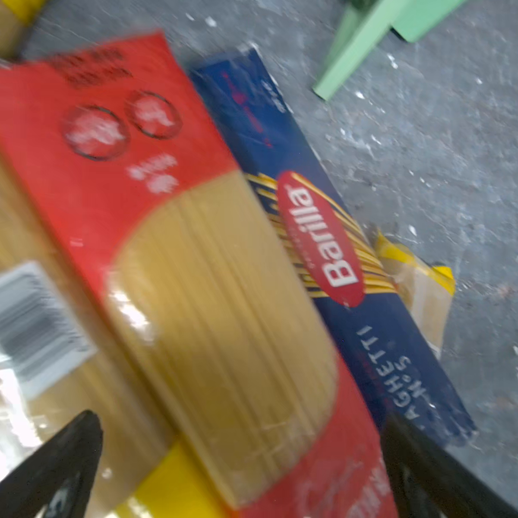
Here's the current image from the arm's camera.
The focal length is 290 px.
Prompt: Does a tool sliding straight from the red-ended spaghetti pack at column 99, row 121 to the blue Barilla spaghetti pack at column 398, row 373 move toward the image's right edge?
Response: yes

Prompt: If the arm must grab whichever item is horizontally nearer the right edge of the image, which does it take, the red-ended spaghetti pack at column 99, row 121 or the blue Barilla spaghetti pack at column 398, row 373?
Response: the blue Barilla spaghetti pack

